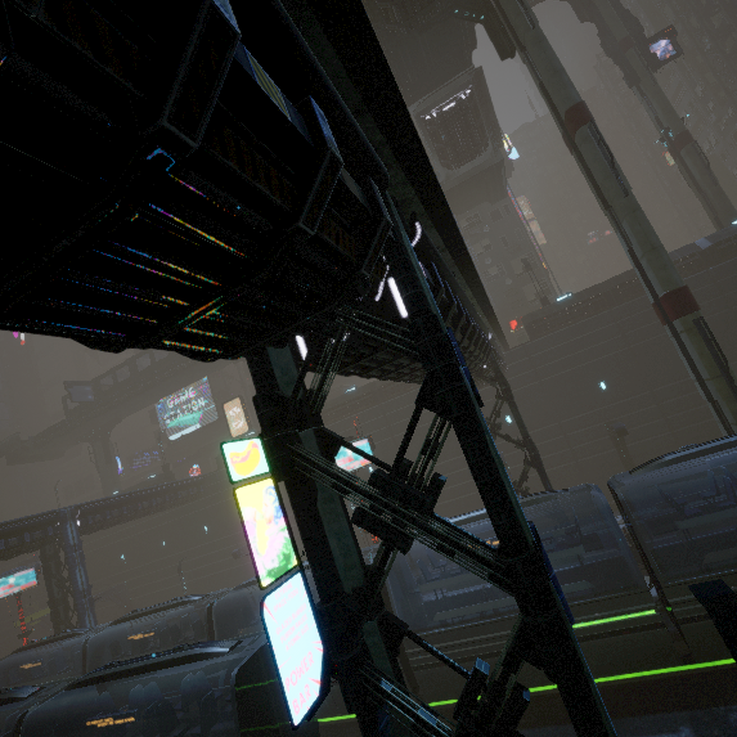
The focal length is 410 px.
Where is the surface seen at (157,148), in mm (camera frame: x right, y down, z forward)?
(-1102, -1152, 2155)

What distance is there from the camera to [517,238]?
41656mm

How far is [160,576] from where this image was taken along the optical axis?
136 feet

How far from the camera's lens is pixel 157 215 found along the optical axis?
8.50 feet

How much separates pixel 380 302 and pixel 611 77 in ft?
302

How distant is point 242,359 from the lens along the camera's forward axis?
4397cm

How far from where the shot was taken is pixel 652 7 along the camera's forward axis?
2248 inches

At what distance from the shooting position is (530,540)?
16.4ft

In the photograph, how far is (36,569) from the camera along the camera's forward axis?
31.7 meters

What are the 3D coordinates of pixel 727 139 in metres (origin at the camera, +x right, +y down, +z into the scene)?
(48.08, -30.67, 54.92)

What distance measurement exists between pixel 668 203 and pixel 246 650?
93656 mm

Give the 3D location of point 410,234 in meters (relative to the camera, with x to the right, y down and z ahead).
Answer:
(0.75, -2.34, 7.18)

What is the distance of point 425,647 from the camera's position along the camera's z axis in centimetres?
605

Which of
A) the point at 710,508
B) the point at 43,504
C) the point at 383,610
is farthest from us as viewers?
the point at 43,504

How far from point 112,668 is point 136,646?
9980 millimetres

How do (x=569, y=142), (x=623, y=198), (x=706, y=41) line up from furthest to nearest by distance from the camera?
(x=706, y=41)
(x=569, y=142)
(x=623, y=198)

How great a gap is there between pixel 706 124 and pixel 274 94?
81.8m

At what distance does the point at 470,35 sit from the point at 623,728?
1319 inches

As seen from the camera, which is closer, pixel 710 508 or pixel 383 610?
pixel 383 610

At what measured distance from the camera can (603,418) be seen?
28.0 meters

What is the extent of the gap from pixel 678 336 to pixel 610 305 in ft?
43.0

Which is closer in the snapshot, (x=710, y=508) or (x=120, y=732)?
(x=120, y=732)
